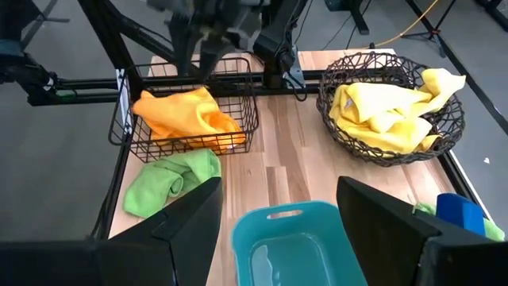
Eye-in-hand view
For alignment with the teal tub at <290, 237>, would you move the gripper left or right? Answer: Should be right.
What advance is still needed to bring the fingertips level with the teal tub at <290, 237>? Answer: That'd be 304 mm.
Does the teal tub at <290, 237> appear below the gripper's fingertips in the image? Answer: Yes.
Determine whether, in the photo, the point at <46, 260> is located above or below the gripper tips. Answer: The point at <46, 260> appears below the gripper tips in the photo.
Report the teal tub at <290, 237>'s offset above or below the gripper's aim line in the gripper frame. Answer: It's 287 mm down.
